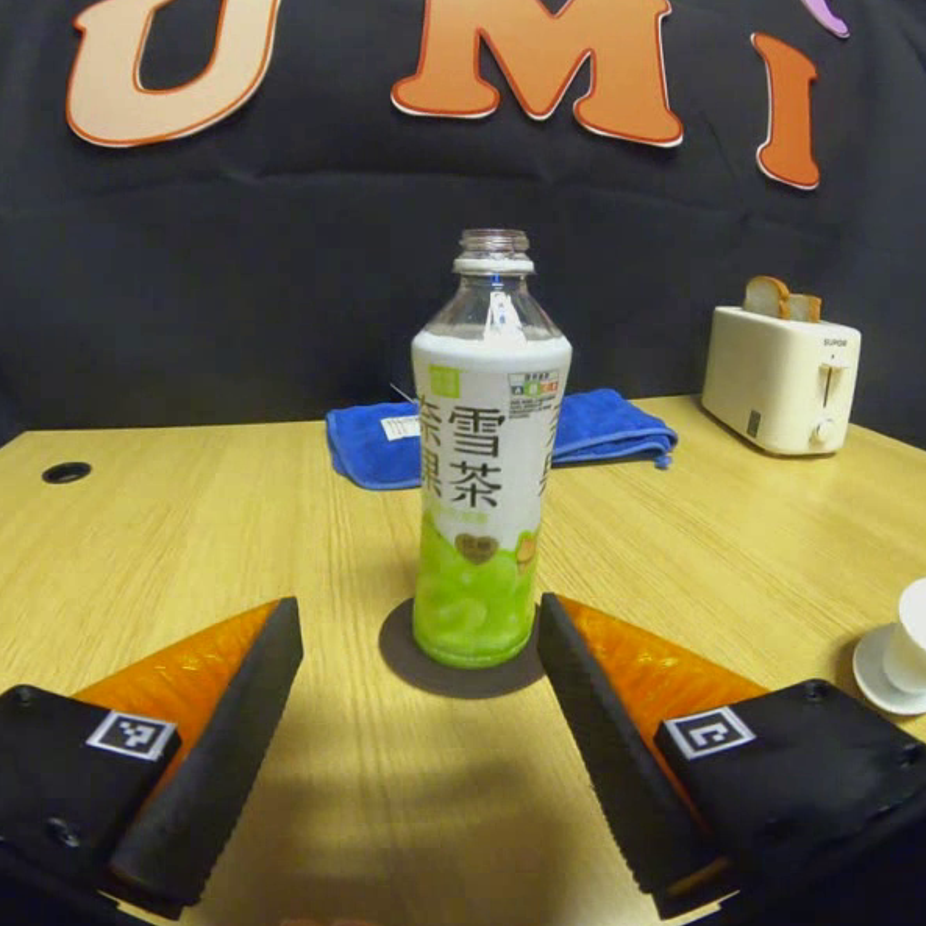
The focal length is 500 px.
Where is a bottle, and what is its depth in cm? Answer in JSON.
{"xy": [487, 352], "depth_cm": 17.0}
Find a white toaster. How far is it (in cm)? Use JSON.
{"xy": [779, 359], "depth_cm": 40.9}
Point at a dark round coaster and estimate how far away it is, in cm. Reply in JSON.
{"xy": [447, 680], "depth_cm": 20.8}
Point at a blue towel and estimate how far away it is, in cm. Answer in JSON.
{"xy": [606, 430], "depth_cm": 45.9}
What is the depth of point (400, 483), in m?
0.422
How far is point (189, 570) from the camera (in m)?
0.290
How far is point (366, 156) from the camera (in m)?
0.467
